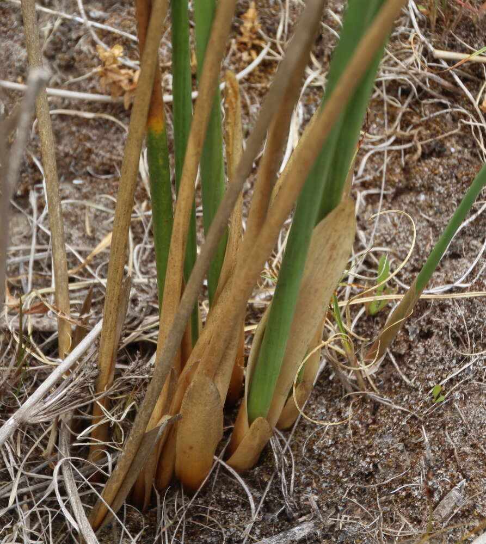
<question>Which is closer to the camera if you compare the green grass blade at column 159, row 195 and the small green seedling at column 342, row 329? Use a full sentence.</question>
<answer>Of the green grass blade at column 159, row 195 and the small green seedling at column 342, row 329, the lower depth value goes to the green grass blade.</answer>
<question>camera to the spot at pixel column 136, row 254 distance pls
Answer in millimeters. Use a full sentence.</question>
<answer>Measured from the camera, the spot at pixel column 136, row 254 is 248 millimeters away.</answer>
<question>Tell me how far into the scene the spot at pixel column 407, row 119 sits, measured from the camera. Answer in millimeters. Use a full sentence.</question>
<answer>From the viewpoint of this photo, the spot at pixel column 407, row 119 is 258 millimeters away.</answer>
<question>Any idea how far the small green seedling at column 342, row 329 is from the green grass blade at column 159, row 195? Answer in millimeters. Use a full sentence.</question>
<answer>The distance from the small green seedling at column 342, row 329 to the green grass blade at column 159, row 195 is 58 millimeters.</answer>
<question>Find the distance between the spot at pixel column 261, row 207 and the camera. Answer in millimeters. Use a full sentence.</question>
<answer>Along the camera's viewing axis, the spot at pixel column 261, row 207 is 147 millimeters out.</answer>
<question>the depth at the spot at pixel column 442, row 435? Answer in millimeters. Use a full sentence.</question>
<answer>Relative to the camera, the spot at pixel column 442, row 435 sits at a depth of 202 millimeters.</answer>
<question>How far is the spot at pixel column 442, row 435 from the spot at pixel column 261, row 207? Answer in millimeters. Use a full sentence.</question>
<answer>The actual distance between the spot at pixel column 442, row 435 and the spot at pixel column 261, row 207 is close to 84 millimeters.</answer>
